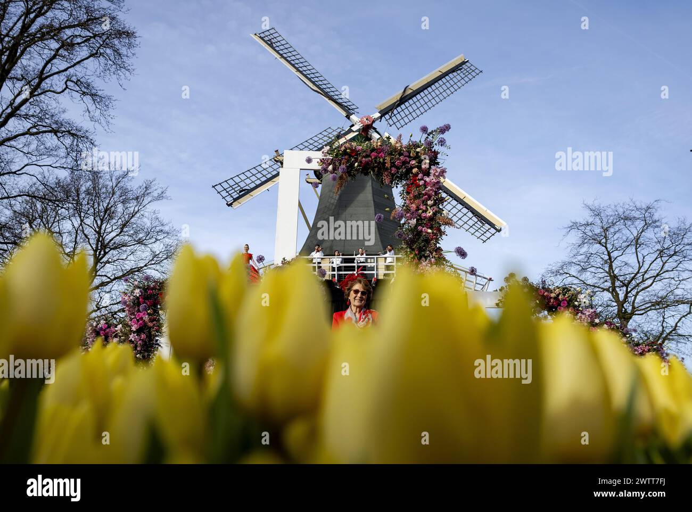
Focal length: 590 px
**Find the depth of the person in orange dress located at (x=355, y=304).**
About 512.9 centimeters

